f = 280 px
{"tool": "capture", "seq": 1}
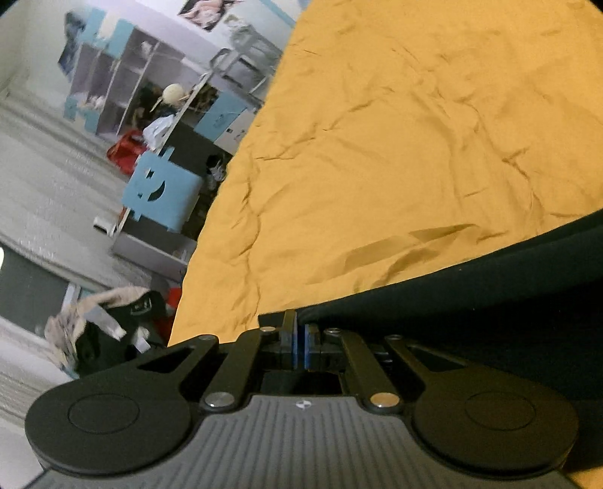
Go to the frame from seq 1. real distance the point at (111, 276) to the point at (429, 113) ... 211 cm
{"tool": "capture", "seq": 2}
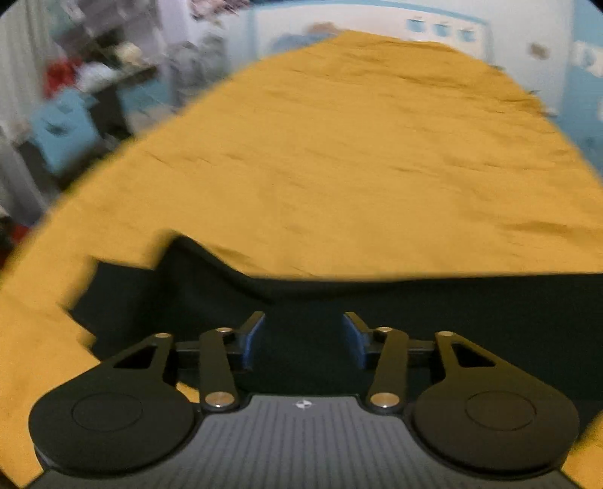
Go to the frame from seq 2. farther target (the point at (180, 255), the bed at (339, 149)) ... The bed at (339, 149)
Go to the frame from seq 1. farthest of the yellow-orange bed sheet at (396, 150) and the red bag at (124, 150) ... The red bag
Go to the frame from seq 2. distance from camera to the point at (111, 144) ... 171 cm
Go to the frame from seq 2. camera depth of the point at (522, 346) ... 24 cm
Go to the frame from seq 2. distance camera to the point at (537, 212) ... 39 cm
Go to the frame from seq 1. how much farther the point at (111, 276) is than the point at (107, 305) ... 27 cm
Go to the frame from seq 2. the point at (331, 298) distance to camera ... 31 cm
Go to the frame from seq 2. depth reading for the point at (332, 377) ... 24 cm
